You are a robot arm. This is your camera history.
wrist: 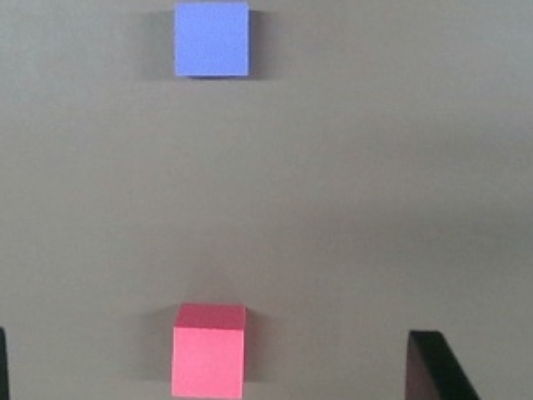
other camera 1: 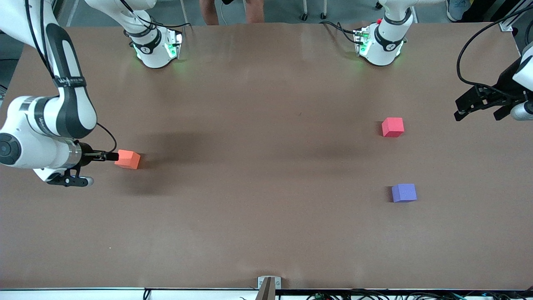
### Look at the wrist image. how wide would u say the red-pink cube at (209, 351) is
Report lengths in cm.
6.3

